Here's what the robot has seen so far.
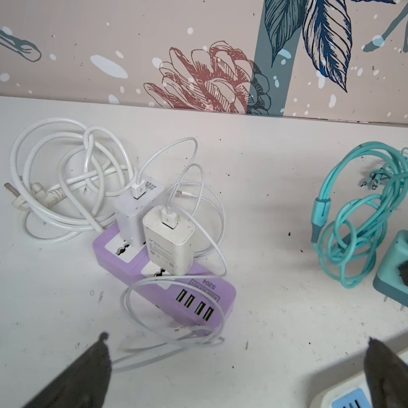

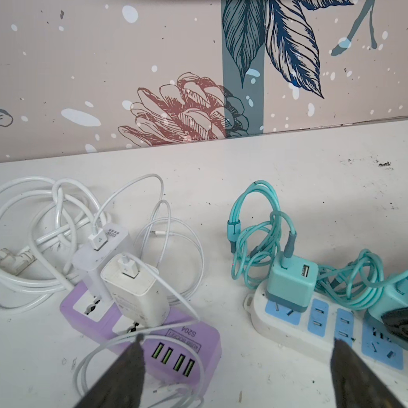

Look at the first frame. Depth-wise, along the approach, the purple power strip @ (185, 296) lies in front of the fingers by 5.0 inches.
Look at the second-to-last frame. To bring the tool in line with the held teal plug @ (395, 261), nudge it right.
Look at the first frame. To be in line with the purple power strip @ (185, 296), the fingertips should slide 1.9 inches left.
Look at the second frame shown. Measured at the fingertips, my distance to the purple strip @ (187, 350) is 5.9 inches.
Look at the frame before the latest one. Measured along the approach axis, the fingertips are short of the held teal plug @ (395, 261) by 3.4 inches.
